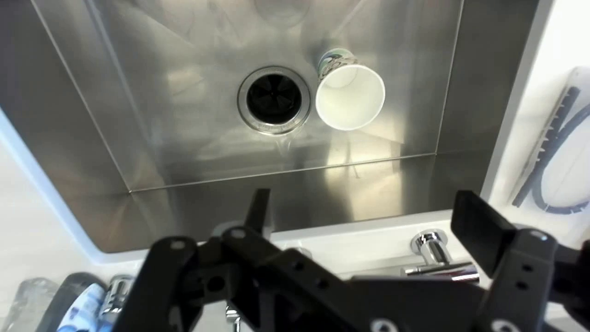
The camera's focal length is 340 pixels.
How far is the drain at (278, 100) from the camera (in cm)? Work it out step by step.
Actual size ≈ 11.4 cm
Edge pixels: (238, 100), (309, 100)
Size in pixels = 309 − 238 = 71 px
Distance = focal length × actual size / size in pixels = 340 × 11.4 / 71 = 54.6 cm
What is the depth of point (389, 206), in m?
0.54
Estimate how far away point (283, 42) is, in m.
0.48
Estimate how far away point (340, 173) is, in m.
0.62
